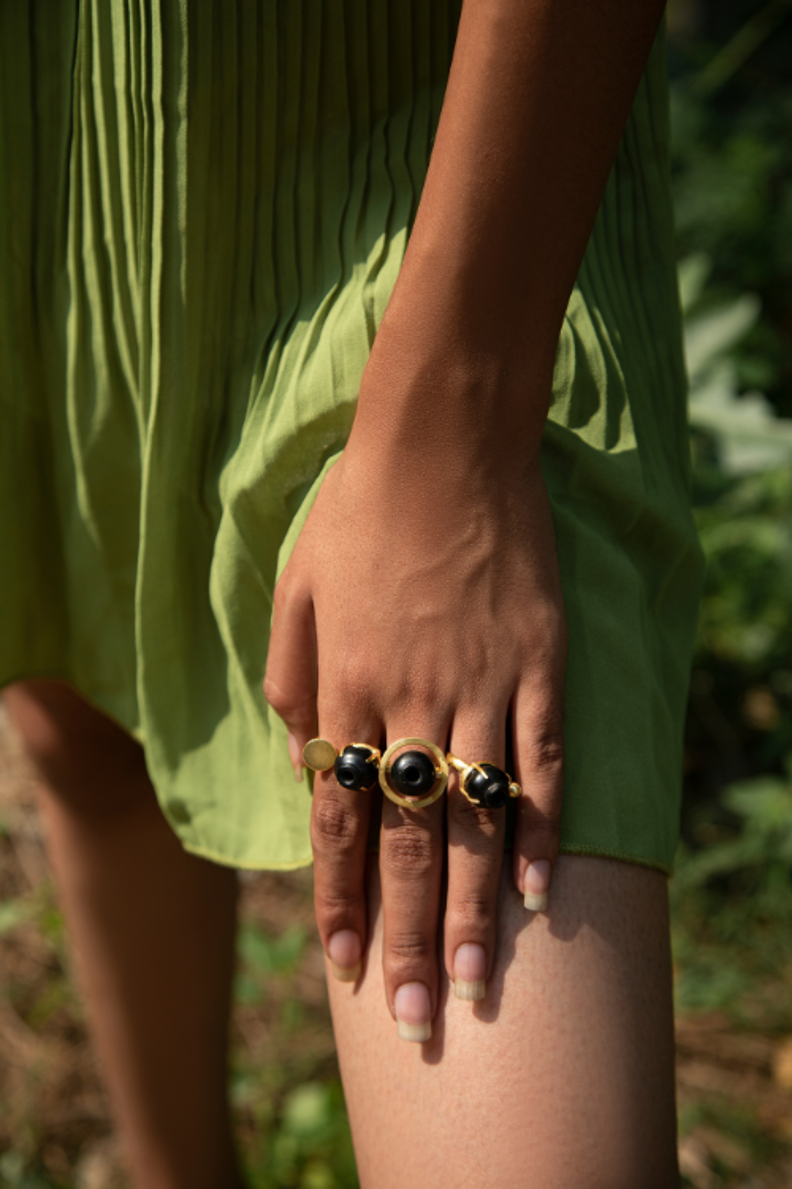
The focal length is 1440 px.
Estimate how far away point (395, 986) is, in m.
0.45
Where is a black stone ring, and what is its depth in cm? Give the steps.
Location: (344, 763)
Edges: (303, 749), (376, 774)
Apparent size = √((376 - 303)² + (774 - 749)²) = 77 px
Actual size ≈ 2.4 cm
Distance from the camera = focal length · actual size / apparent size = 1440 · 2.4 / 77 = 44.9 cm
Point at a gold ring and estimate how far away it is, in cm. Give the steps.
Location: (437, 772)
Edges: (392, 744), (434, 801)
Apparent size = √((434 - 392)² + (801 - 744)²) = 71 px
Actual size ≈ 2.1 cm
Distance from the camera = focal length · actual size / apparent size = 1440 · 2.1 / 71 = 42.6 cm
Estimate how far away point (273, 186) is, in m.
0.50
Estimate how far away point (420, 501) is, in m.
0.43
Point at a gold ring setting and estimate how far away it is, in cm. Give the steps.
Location: (411, 772)
Edges: (303, 755), (520, 790)
Apparent size = √((520 - 303)² + (790 - 755)²) = 220 px
Actual size ≈ 6.6 cm
Distance from the camera = focal length · actual size / apparent size = 1440 · 6.6 / 220 = 43.2 cm
